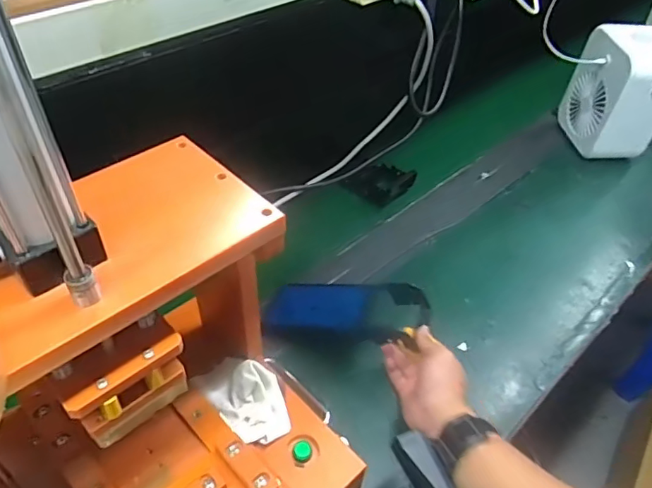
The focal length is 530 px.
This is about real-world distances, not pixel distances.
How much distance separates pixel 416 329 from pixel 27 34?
1.645ft

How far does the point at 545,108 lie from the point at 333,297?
0.837m

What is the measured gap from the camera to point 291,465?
1.552 feet

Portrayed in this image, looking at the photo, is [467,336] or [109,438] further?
[467,336]

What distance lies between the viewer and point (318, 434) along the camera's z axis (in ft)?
1.609

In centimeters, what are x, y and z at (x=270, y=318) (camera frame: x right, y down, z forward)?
(-7.1, 9.5, 68.1)

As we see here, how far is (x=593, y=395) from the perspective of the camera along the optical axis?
1.554 meters

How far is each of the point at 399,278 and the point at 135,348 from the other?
1.649 feet

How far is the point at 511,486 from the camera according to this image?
0.494 m

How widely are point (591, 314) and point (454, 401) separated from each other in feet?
1.140

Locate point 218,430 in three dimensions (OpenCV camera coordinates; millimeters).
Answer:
(-92, 160, 457)

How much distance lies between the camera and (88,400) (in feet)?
0.998

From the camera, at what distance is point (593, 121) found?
1102mm

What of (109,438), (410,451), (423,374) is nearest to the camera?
(109,438)

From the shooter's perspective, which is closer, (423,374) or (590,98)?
(423,374)

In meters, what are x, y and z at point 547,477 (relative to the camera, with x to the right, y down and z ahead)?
(0.204, 0.216, 0.490)

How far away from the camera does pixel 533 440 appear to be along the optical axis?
1.629 meters

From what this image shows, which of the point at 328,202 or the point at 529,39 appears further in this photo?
the point at 529,39

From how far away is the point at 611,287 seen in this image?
84.1 centimetres

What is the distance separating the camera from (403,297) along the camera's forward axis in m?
0.686

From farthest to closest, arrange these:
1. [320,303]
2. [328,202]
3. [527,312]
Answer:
[328,202], [527,312], [320,303]

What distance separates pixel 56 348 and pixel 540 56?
110.4 cm

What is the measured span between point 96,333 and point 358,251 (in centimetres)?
57.5
